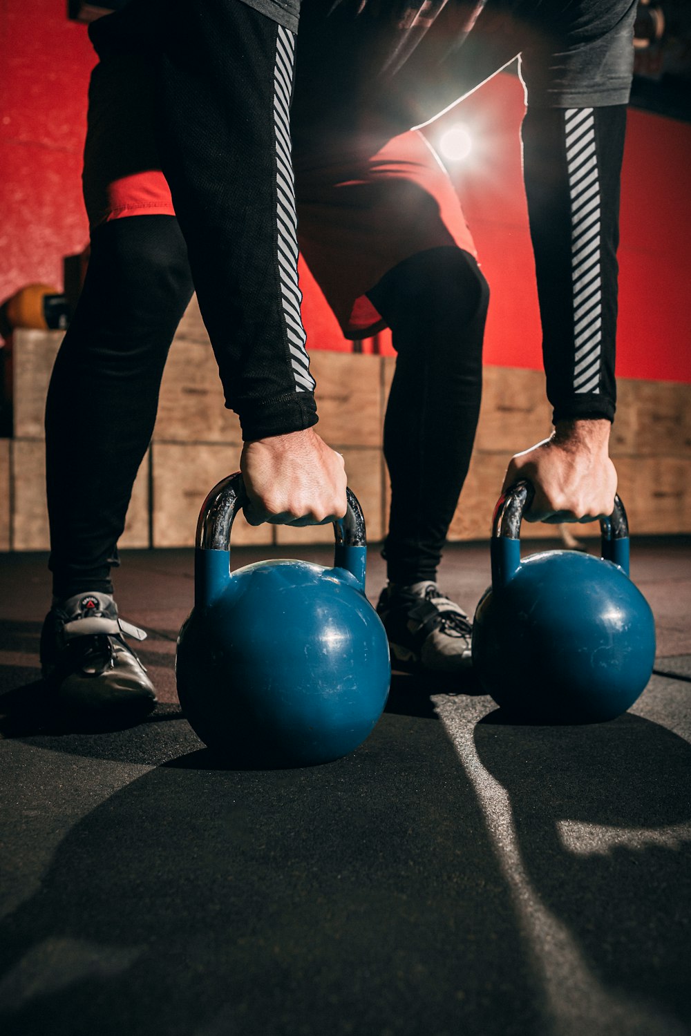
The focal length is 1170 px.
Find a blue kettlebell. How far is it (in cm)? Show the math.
Position in the image: (281, 646)
Edges: (240, 474), (304, 764)
Size in the image = √((304 − 240)² + (764 − 474)²) = 297 px
Actual size ≈ 28.1 cm
Depth = focal length × actual size / size in the image = 1170 × 28.1 / 297 = 110.7 cm
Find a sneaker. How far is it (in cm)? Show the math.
Position in the image: (93, 658)
Edges: (60, 602), (128, 715)
Size in the image = √((128 − 60)² + (715 − 602)²) = 132 px
Actual size ≈ 14.9 cm
Depth = focal length × actual size / size in the image = 1170 × 14.9 / 132 = 132.1 cm
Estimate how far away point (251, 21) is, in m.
1.146
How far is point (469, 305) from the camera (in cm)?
154.7
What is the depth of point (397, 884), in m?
0.911
